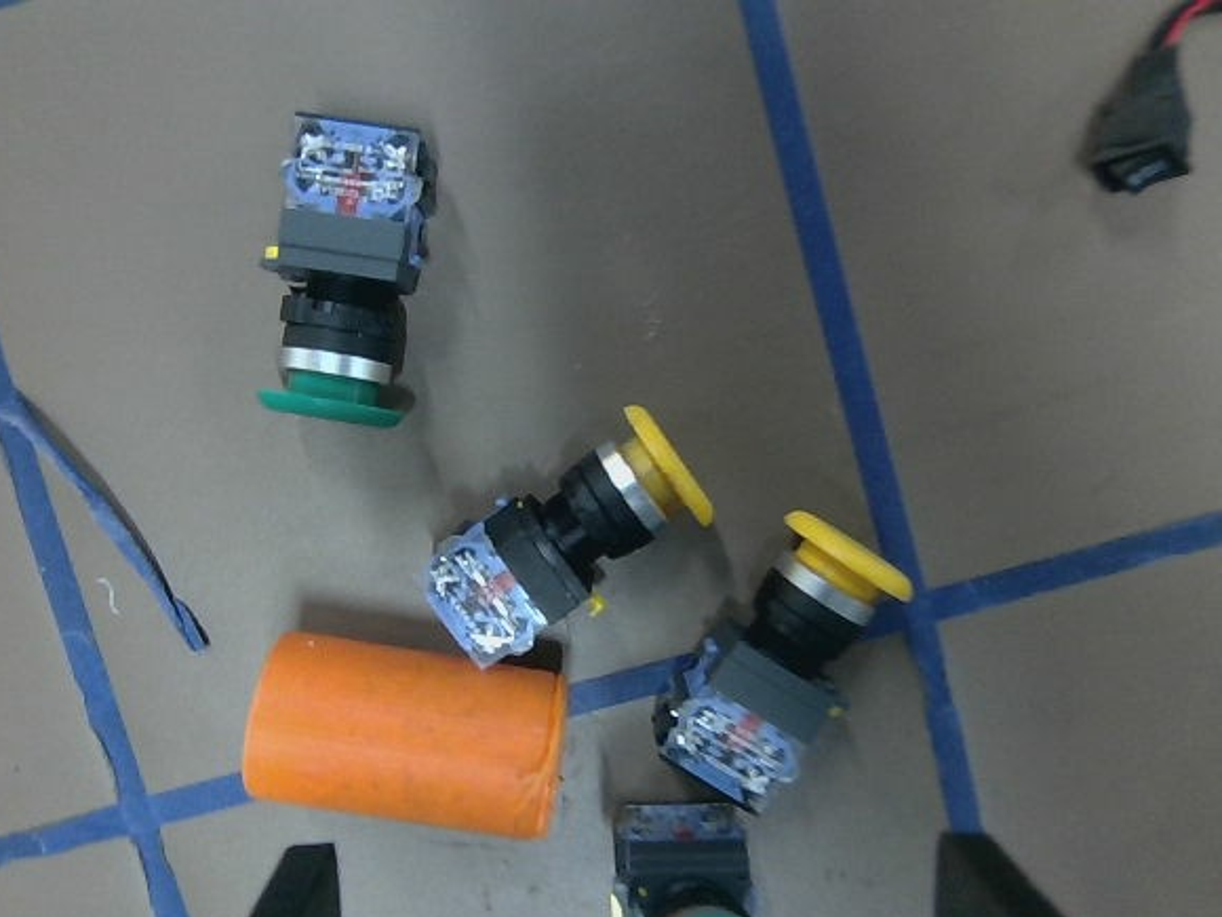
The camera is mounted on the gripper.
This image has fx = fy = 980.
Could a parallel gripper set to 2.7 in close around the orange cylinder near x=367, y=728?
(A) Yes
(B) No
(A)
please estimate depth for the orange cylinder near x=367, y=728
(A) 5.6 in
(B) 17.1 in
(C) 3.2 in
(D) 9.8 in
(D)
